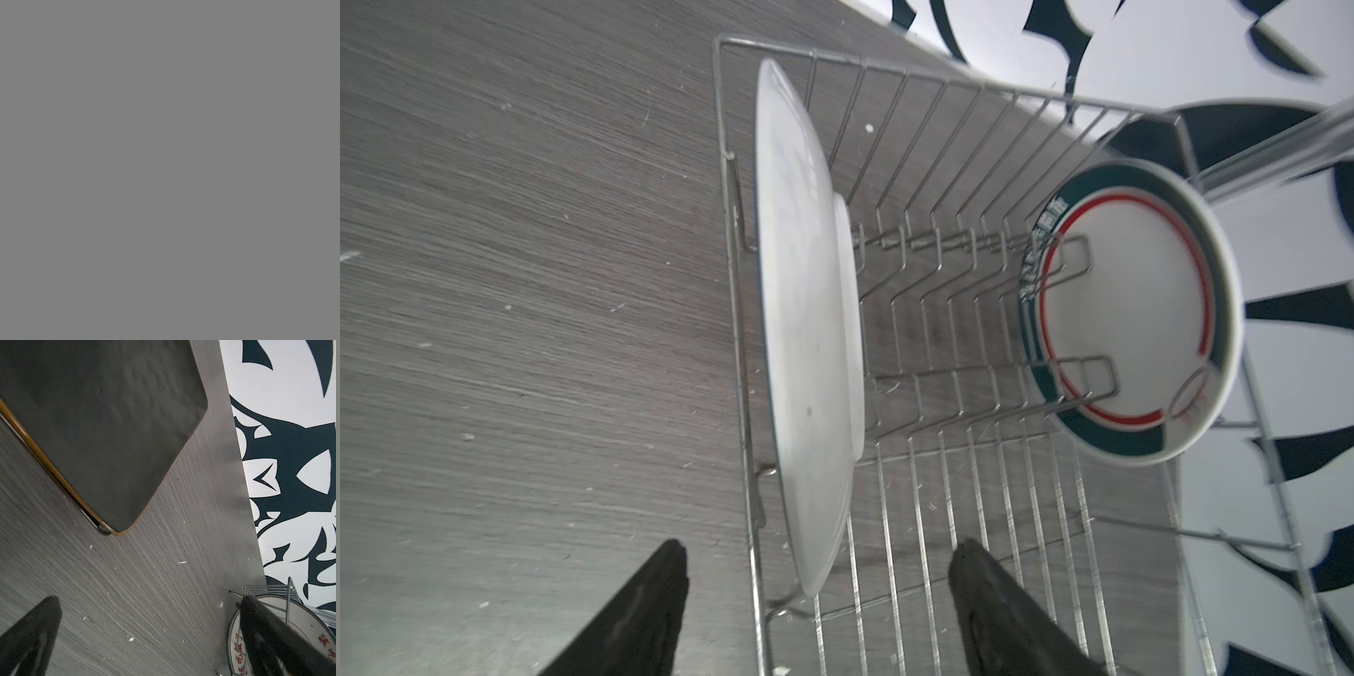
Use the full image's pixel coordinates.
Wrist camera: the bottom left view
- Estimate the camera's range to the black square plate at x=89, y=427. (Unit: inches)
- 5 inches
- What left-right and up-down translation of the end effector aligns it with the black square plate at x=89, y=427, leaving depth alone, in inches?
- 1 inch left, 3 inches up
